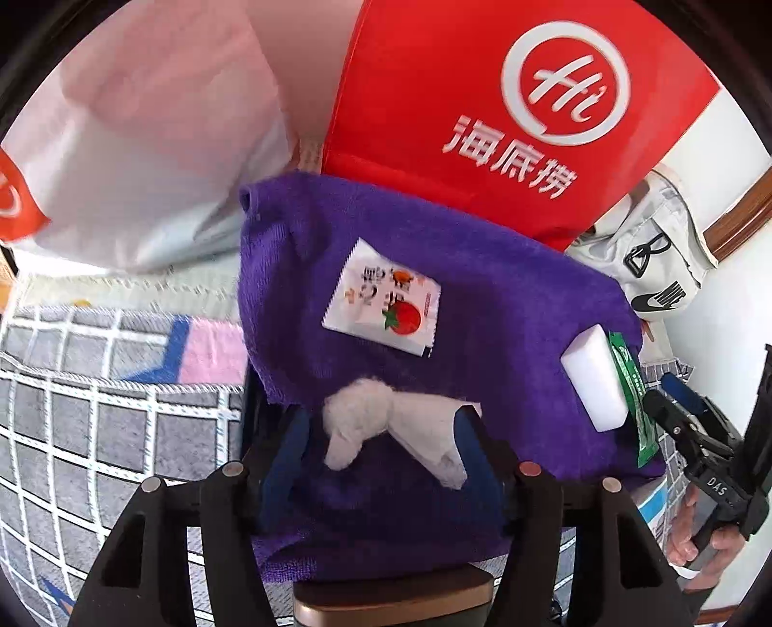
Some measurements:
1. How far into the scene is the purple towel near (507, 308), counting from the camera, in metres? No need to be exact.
0.21
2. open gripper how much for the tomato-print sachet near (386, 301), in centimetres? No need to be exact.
6
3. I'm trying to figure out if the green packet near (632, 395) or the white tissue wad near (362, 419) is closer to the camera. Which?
white tissue wad
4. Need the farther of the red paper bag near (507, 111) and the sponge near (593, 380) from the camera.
sponge
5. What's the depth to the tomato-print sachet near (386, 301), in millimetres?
171
